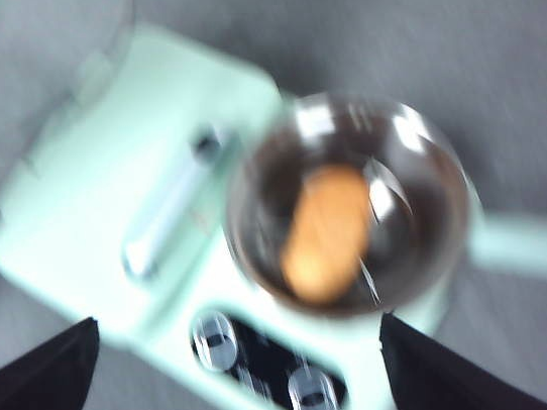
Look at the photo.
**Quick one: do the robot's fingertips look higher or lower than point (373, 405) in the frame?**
higher

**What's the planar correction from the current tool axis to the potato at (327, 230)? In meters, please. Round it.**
0.06 right, 0.04 down

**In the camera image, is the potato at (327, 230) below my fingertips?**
no

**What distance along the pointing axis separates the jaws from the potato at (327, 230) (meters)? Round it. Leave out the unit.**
0.17

